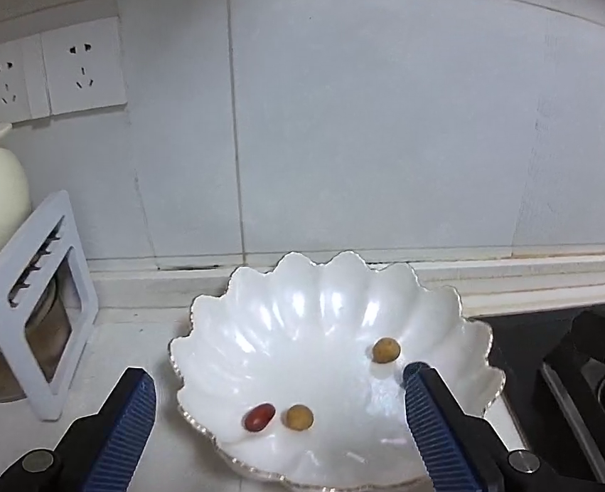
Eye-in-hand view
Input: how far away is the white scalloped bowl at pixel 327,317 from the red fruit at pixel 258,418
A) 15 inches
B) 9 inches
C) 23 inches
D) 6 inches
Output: D) 6 inches
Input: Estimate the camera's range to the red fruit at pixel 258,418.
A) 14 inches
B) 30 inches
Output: A) 14 inches
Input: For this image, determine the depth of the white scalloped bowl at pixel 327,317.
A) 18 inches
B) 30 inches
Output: A) 18 inches
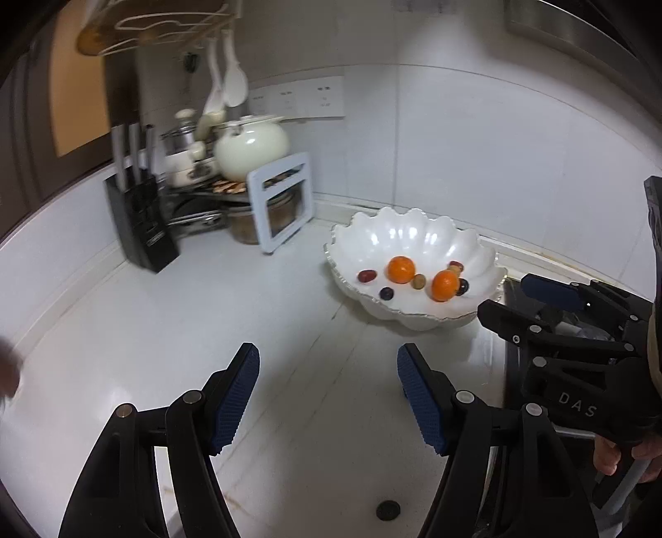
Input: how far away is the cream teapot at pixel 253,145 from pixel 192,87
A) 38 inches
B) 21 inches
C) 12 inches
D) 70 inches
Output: C) 12 inches
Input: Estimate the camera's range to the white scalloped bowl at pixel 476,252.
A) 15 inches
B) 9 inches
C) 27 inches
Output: A) 15 inches
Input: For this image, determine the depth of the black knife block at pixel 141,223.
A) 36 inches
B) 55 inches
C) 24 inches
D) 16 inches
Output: D) 16 inches
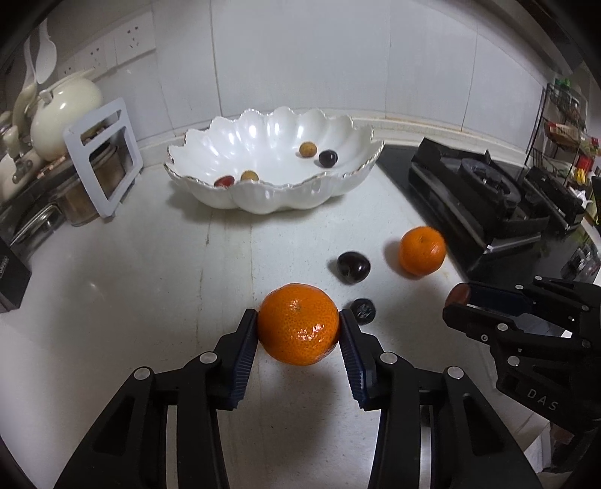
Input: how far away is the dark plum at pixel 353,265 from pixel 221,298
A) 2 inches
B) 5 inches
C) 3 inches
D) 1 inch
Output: B) 5 inches
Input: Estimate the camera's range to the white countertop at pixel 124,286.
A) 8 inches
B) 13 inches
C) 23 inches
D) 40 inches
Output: A) 8 inches
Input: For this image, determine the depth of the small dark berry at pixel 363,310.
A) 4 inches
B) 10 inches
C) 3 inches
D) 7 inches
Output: D) 7 inches
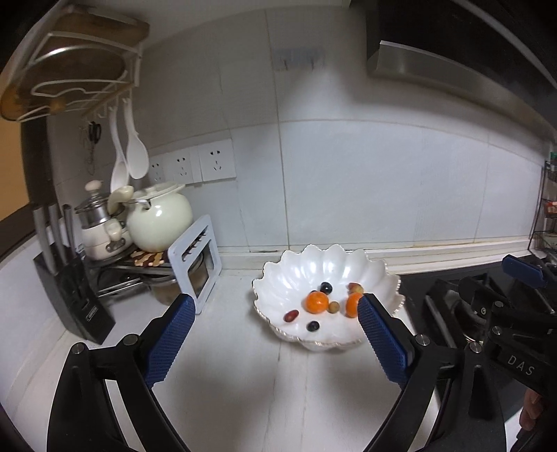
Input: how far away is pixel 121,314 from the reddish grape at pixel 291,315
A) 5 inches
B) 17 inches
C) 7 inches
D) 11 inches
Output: B) 17 inches
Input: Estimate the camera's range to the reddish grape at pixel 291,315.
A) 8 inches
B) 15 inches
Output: B) 15 inches
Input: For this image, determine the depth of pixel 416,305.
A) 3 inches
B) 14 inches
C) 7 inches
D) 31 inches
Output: B) 14 inches
